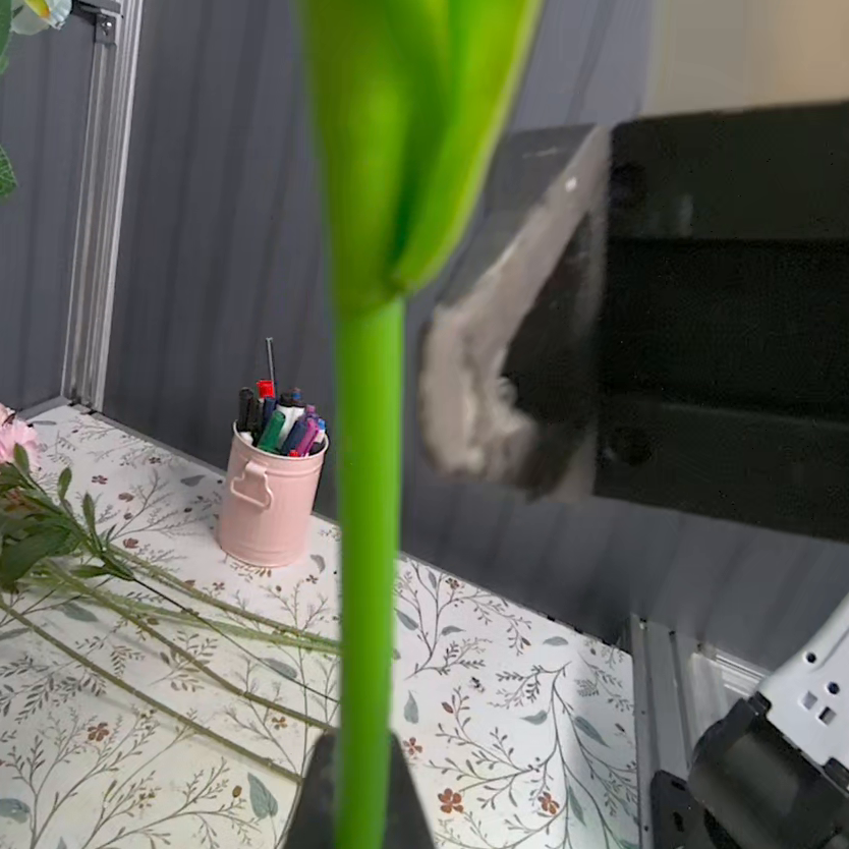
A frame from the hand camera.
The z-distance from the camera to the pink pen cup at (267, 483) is 63 centimeters.
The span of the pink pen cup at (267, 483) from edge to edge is 8 centimeters.
